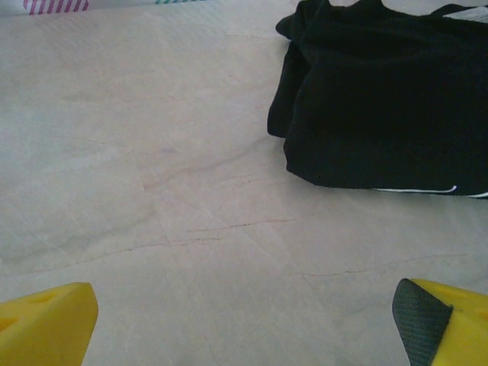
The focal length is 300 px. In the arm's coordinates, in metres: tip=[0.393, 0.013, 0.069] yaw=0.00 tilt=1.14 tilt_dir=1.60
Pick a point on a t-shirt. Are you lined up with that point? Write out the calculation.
T-shirt: pixel (381, 99)
Going straight down, the gripper lands at: (254, 338)
Offset right in the image ≈ 0.074 m
Offset up in the image ≈ 0.105 m
Image right, in the arm's axes = (cos(yaw), sin(yaw)) = (cos(0.00), sin(0.00)) = (1.000, 0.000)
Image up, in the arm's axes = (-sin(yaw), cos(yaw)) = (0.000, 1.000)
Move = offset right · image right + offset up · image up = 0.074 · (1.000, 0.000) + 0.105 · (0.000, 1.000) = (0.074, 0.105) m
Target = tip + move = (0.393, 0.013) + (0.074, 0.105) = (0.467, 0.118) m
Distance to move = √(0.074² + 0.105²) = 0.128 m
Lined up (within 0.02 m)? 0.128 ≥ 0.02, so no
